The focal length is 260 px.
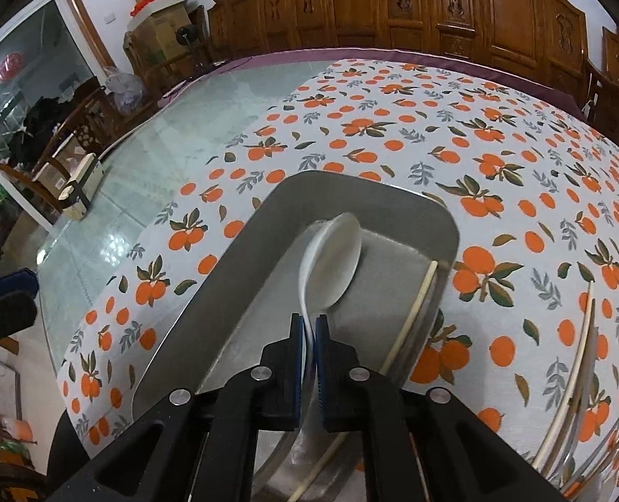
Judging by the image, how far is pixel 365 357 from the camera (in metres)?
0.149

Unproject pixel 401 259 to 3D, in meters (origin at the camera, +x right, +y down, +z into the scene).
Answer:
(0.066, 0.006, 0.179)

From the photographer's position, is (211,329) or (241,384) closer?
(241,384)

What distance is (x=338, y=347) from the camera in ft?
0.316

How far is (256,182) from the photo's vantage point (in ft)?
0.890

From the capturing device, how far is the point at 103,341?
0.203 meters

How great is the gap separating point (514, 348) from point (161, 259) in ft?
1.058

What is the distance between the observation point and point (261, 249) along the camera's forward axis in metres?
0.180

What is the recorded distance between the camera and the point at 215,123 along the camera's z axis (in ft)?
1.364

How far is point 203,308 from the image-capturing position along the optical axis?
0.486 feet

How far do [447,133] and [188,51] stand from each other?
1765mm

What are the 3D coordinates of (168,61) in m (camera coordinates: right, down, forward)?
(-0.881, -1.213, 1.129)

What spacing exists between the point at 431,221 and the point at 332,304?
82mm

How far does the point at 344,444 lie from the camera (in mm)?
122

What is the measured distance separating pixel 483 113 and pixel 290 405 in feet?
1.328

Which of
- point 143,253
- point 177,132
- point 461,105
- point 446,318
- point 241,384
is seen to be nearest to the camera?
point 241,384

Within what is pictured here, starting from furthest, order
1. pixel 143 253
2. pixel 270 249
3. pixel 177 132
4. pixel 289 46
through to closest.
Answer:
pixel 289 46
pixel 177 132
pixel 143 253
pixel 270 249

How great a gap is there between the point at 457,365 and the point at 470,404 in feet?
0.093

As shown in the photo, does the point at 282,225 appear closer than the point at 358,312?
No

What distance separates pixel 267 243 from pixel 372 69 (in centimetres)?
44.7

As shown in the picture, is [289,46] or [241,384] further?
[289,46]

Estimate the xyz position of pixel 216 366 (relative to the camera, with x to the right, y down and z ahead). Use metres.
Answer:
(-0.067, 0.084, 0.167)

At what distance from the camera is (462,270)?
0.167 meters
